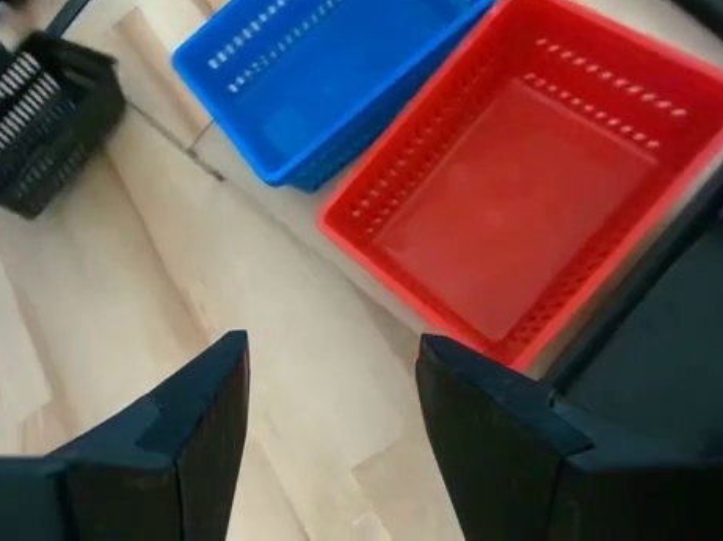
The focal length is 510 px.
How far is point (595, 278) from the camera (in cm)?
21.9
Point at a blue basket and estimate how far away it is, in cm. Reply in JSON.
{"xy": [306, 63], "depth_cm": 35.3}
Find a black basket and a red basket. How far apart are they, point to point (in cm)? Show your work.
Black basket: pixel (49, 107), depth ≈ 40.5 cm
Red basket: pixel (554, 140), depth ≈ 28.4 cm
Offset in the image plane ≈ 34.5 cm
Depth offset = 40.5 - 28.4 = 12.1 cm
Total distance = √(offset in the image plane² + depth offset²) = √(34.5² + 12.1²) = 36.6 cm
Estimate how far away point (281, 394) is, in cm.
35.6
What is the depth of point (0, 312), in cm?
45.4
